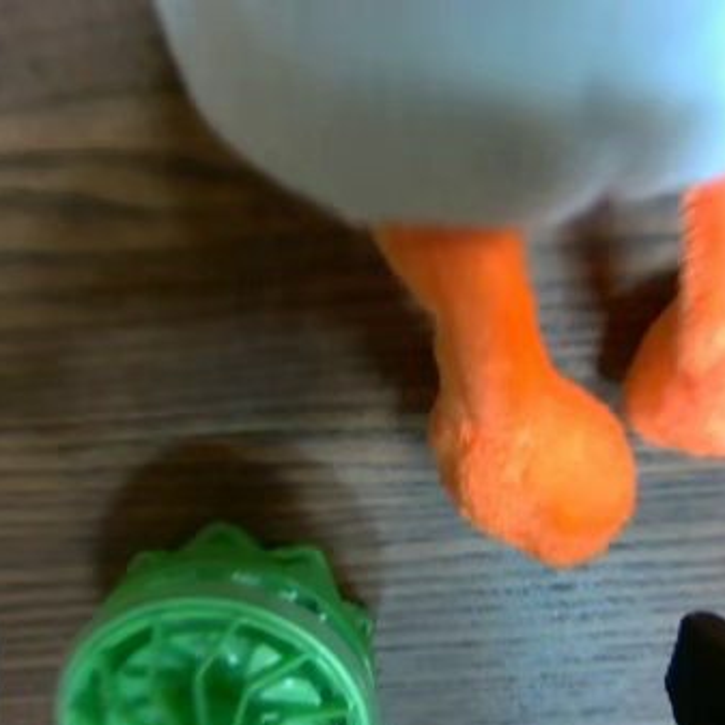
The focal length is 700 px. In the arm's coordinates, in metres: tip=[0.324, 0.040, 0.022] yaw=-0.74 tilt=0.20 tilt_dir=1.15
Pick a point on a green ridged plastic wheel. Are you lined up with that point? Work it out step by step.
Green ridged plastic wheel: pixel (220, 678)
Spot straight below the gripper: (342, 534)
Gap right in the image ≈ -0.017 m
Gap up in the image ≈ -0.011 m
Image right, in the arm's axes = (cos(yaw), sin(yaw)) = (cos(-0.74), sin(-0.74)) = (0.738, -0.674)
Image up, in the arm's axes = (-sin(yaw), cos(yaw)) = (0.674, 0.738)
Move = gap right * image right + gap up * image up = -0.017 * (0.738, -0.674) + (-0.011) * (0.674, 0.738) = (-0.020, 0.003) m
Target = tip + move = (0.324, 0.040) + (-0.020, 0.003) = (0.304, 0.043) m
Length of the move = sqrt((-0.020)^2 + 0.003^2) = 0.02022 m
Lined up (within 0.02 m)? 0.02022 >= 0.02, so no
